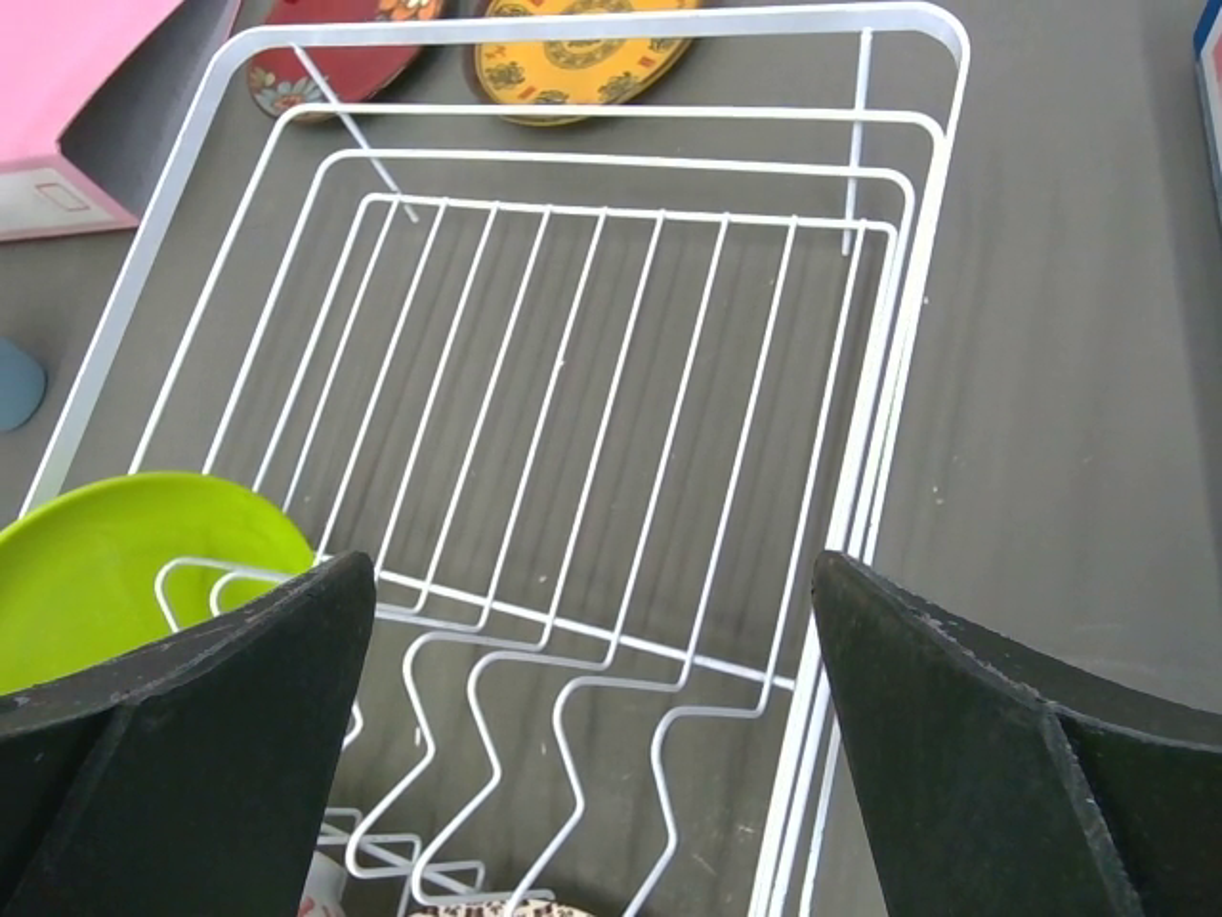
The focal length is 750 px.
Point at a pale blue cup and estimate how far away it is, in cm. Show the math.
Position in the image: (23, 381)
Edges: (22, 352), (22, 425)
Span in the image = 425 − 352 = 73 px
Real span ≈ 4.8 cm
Distance from the camera = focal length × real span ÷ span in the image = 750 × 4.8 ÷ 73 = 49.3 cm
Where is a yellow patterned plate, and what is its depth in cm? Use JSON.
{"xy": [596, 71], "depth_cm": 42.1}
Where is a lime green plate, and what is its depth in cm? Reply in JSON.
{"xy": [83, 562], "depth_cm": 27.7}
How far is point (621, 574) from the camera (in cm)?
32.7
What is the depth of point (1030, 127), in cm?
32.9
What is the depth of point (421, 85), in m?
0.472
